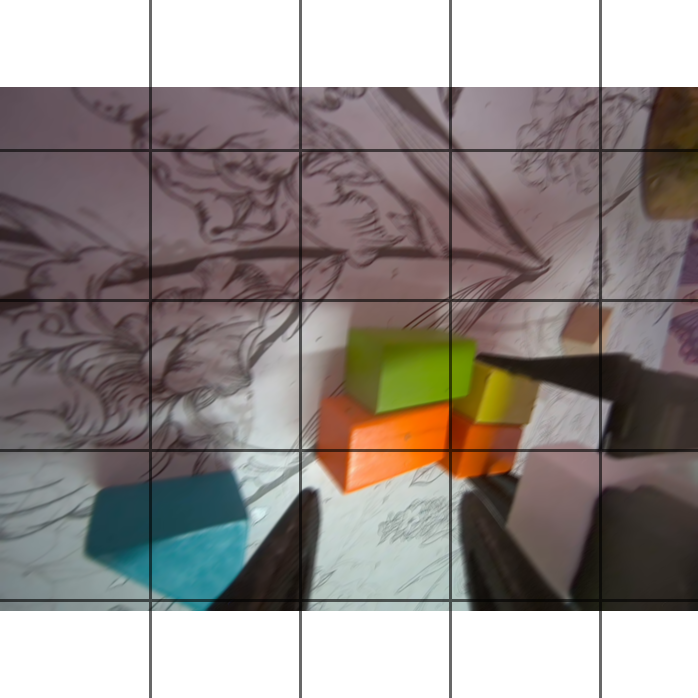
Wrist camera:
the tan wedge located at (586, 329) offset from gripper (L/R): 17.6 centimeters right
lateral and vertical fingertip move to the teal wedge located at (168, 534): 6.6 centimeters left; 0.1 centimeters down
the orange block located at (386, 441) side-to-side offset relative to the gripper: 0.3 centimeters left
